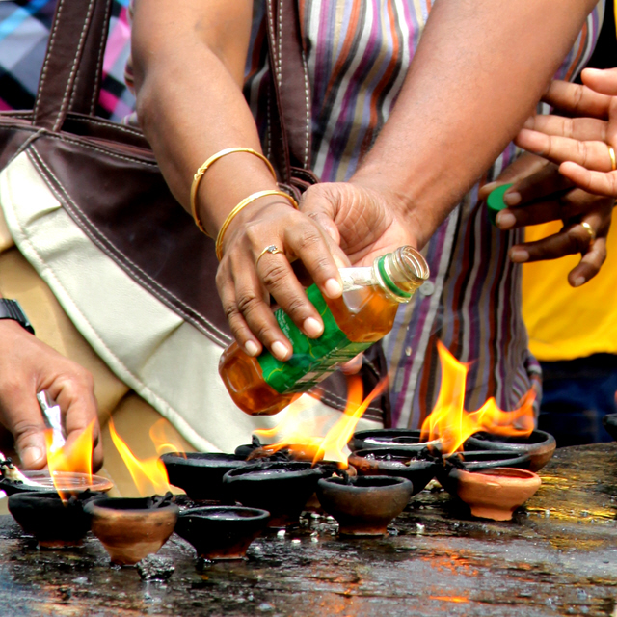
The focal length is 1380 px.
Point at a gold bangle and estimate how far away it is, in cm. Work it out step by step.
Location: (205, 169)
Endpoints: (190, 201), (253, 149)
Apparent size = sqrt((253 - 190)^2 + (201 - 149)^2) = 82 px
Physical size ≈ 5.8 cm
Depth = focal length * physical size / apparent size = 1380 * 5.8 / 82 = 97.6 cm
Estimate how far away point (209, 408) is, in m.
1.07
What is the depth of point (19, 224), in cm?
107.1
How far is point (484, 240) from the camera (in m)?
1.22
